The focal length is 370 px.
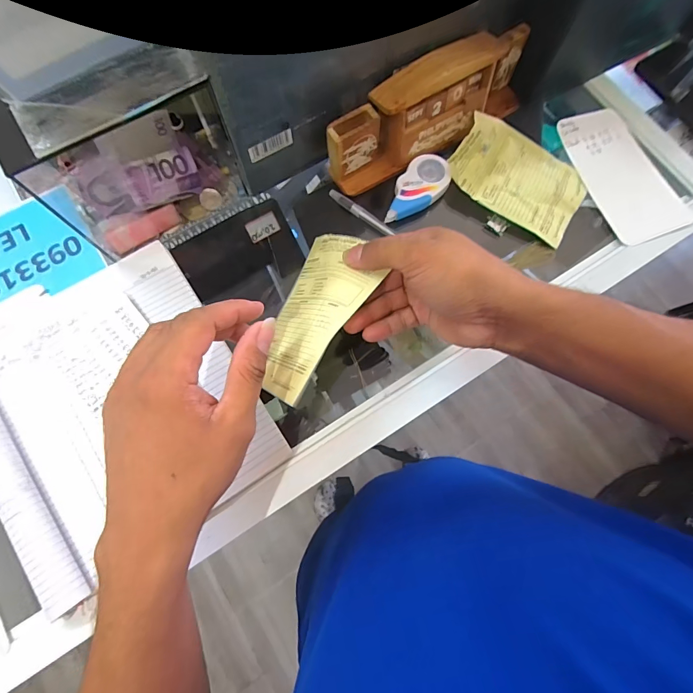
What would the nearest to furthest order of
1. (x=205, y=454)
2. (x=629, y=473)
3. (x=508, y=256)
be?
(x=205, y=454)
(x=508, y=256)
(x=629, y=473)

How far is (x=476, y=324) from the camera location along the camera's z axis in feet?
0.862

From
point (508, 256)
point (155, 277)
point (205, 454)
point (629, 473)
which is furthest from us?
point (629, 473)

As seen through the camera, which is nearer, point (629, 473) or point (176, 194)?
point (176, 194)

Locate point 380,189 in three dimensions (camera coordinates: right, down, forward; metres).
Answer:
(0.041, -0.187, 0.443)

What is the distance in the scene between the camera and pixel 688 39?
442mm

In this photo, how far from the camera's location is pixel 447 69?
1.106 feet

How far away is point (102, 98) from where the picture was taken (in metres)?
0.258

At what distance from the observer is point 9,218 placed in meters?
0.381

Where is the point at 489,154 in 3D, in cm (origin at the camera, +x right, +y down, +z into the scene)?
(15.6, -20.9, 40.6)

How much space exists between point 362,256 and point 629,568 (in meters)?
0.238

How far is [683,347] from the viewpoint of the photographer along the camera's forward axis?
226mm

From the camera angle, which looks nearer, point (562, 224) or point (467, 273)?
point (467, 273)

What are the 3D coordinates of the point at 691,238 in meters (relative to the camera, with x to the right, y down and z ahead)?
(1.356, -0.423, 1.467)

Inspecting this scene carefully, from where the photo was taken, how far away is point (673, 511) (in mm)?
989

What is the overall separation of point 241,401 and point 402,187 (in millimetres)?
284

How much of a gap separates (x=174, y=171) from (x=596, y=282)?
41.4 centimetres

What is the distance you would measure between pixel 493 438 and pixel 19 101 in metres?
1.394

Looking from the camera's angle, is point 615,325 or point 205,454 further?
point 615,325

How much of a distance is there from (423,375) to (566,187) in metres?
0.255

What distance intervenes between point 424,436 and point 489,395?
0.272 meters

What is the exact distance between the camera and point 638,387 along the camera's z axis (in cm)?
24.6

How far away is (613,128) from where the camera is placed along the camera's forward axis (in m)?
0.420
